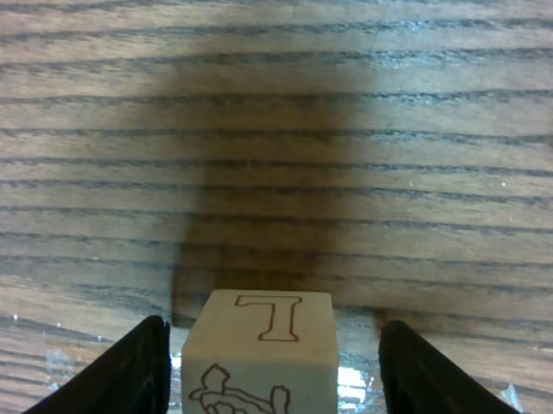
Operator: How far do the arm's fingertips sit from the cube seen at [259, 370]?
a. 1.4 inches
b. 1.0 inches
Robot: b
